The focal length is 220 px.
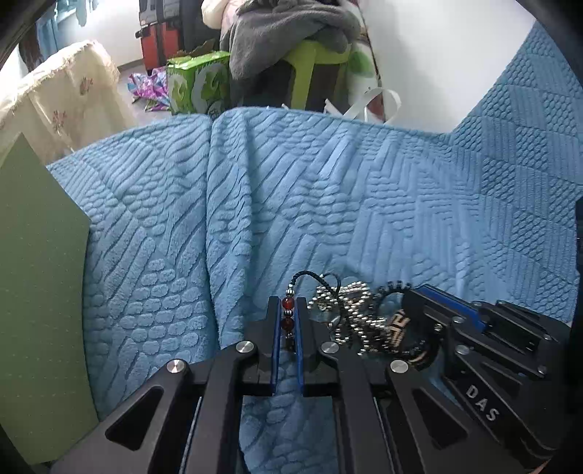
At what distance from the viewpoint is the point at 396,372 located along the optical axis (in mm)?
62

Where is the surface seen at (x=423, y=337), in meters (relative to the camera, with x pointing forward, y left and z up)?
(0.121, -0.092, -0.062)

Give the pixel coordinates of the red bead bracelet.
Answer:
(288, 314)

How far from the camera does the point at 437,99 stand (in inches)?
13.56

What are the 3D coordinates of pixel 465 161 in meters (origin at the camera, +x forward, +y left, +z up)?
(0.251, -0.279, 0.130)

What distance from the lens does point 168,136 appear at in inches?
7.26

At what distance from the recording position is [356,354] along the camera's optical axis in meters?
0.075

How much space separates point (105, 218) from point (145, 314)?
9.4 centimetres

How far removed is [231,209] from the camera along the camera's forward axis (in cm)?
15.6

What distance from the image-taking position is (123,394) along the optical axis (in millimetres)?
92

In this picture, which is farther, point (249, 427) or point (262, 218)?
point (262, 218)

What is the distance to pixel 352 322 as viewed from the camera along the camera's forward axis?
0.425 feet

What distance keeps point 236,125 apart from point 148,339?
19.8cm

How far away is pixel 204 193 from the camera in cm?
16.2

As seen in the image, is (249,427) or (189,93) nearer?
(249,427)

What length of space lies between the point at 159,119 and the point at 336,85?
31.11 inches

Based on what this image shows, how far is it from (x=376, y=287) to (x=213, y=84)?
0.698m

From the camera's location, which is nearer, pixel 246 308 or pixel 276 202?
pixel 246 308
